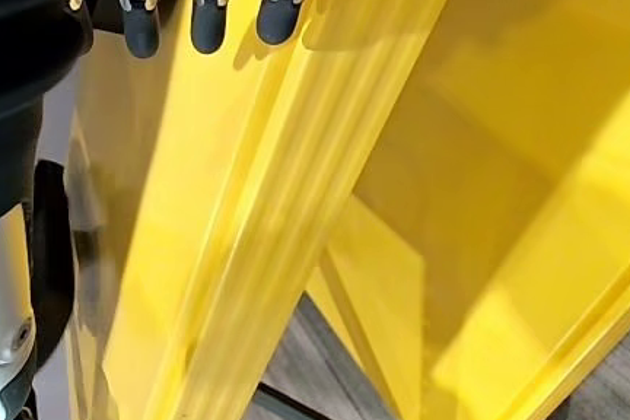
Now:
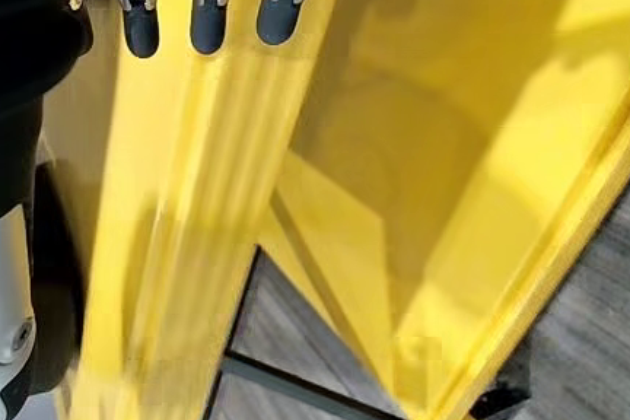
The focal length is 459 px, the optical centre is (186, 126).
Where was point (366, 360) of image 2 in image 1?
[391, 401]
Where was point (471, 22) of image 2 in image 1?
[543, 61]
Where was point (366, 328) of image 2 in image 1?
[394, 368]
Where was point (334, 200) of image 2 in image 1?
[372, 230]
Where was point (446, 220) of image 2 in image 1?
[495, 269]
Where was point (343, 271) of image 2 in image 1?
[374, 305]
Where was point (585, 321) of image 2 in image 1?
out of view
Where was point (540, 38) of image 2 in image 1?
[620, 87]
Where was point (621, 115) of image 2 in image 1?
out of view
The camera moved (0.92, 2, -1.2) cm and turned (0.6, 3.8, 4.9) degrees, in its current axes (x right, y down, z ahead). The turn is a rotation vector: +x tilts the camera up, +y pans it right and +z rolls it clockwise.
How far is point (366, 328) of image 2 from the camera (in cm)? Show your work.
In image 1: (394, 368)
Lens distortion: small
With the camera's turn undone = (394, 368) rotated by (-0.6, -3.8, -4.9) degrees = (379, 350)
Shift in y = 350 - 328 = 22 px
Pixels from centre = 350 - 126 = 224 px
Depth = (focal length * move down - pixels from centre * move ahead) / shift = (459 * 2 - 224 * (-1.2)) / 22 = (918 - (-268.8)) / 22 = 1186.8 / 22 = 53.9 cm
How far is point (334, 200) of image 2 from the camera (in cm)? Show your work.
In image 1: (372, 230)
Lens distortion: small
With the camera's turn undone = (372, 230) rotated by (-0.6, -3.8, -4.9) degrees = (346, 218)
Shift in y = 218 - 200 = 18 px
Pixels from centre = 218 - 126 = 92 px
Depth = (focal length * move down - pixels from centre * move ahead) / shift = (459 * 2 - 92 * (-1.2)) / 18 = (918 - (-110.4)) / 18 = 1028.4 / 18 = 57.1 cm
